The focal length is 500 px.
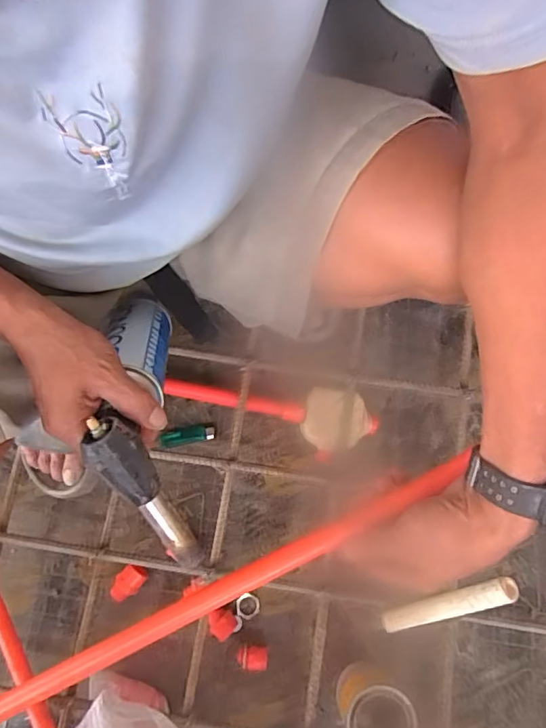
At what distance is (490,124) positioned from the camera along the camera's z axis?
275 millimetres

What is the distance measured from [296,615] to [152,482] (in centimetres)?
43.9

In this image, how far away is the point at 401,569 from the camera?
1.272ft

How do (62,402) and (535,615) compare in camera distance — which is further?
(535,615)

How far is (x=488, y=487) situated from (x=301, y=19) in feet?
0.98

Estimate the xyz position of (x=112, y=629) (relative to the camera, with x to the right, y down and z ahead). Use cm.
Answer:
(-21.6, 35.6, 67.3)

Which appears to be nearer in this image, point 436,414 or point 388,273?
point 388,273

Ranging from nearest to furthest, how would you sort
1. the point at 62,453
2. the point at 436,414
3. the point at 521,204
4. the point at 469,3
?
the point at 469,3 < the point at 521,204 < the point at 62,453 < the point at 436,414

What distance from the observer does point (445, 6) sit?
0.22 metres

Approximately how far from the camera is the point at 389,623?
627mm

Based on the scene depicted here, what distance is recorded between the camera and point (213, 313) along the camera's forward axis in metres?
0.81

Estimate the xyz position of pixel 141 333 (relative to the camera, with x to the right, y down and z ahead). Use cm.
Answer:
(-13.0, -3.0, 49.9)

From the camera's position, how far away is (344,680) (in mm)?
645

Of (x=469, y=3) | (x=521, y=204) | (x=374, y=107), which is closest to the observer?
(x=469, y=3)

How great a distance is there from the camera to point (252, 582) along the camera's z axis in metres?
0.43

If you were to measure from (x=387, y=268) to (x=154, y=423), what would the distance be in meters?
0.21

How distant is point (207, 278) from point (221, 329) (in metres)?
0.32

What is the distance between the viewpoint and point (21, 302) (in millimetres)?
377

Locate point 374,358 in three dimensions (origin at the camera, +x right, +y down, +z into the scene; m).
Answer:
(0.163, -0.009, 0.806)

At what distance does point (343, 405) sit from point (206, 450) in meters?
0.21

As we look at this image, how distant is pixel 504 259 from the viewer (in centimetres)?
28.2

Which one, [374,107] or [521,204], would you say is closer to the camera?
[521,204]

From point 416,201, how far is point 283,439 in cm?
49.3
